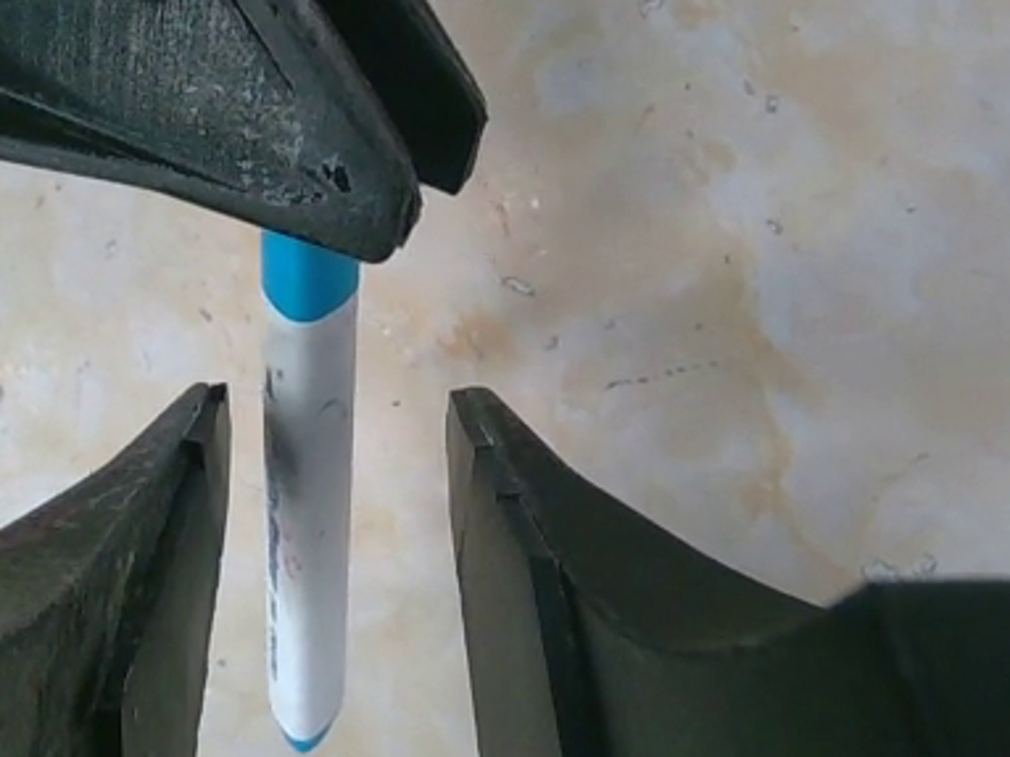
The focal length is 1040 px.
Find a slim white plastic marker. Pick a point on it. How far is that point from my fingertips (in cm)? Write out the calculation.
Where the fingertips would meet: at (343, 405), depth ≈ 14.9 cm
Slim white plastic marker: at (307, 280), depth ≈ 12.7 cm
Ahead = object depth - fingertip depth = 12.7 - 14.9 = -2.2 cm
Right of the fingertips ≈ -0.4 cm
Down from the fingertips ≈ -1.8 cm
Straight-line distance = √(ahead² + right² + down²) = √((-2.2)² + (-0.4)² + (-1.8)²) = 2.9 cm
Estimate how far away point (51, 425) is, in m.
0.25
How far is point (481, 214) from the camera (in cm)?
20.8
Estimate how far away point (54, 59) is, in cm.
11.4
